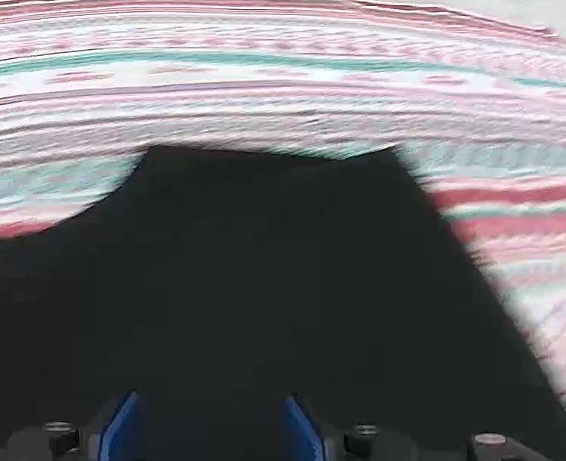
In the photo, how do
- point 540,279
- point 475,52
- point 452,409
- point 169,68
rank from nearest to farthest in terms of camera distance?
point 452,409 < point 540,279 < point 169,68 < point 475,52

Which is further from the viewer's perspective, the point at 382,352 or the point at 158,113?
the point at 158,113

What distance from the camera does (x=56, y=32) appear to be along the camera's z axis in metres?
0.39

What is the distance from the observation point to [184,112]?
334 mm

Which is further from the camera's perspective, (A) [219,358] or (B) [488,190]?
(B) [488,190]

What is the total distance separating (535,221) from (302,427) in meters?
0.24

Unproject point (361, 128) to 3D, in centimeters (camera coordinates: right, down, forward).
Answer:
(5.0, -6.4, 34.5)

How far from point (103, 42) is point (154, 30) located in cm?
4.3

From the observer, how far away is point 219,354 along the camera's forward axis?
8.33 inches

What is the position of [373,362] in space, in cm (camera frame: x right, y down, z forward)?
(3.7, 5.3, 22.1)

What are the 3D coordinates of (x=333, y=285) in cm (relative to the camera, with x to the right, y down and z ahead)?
(2.2, 2.4, 24.8)

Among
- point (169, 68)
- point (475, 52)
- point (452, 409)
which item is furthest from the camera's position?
point (475, 52)

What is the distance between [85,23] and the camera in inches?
15.98

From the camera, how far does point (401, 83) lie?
39.7 cm

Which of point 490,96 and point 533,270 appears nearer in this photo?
point 533,270

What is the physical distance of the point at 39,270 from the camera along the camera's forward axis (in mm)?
226

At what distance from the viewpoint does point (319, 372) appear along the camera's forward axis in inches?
8.40

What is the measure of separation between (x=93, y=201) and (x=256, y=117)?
119mm

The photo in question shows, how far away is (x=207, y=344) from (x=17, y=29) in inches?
12.69

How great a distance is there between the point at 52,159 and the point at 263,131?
12.3 cm

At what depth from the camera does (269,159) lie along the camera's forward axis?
30.7 centimetres

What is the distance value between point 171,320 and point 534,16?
0.63 m

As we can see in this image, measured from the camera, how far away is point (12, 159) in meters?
0.28
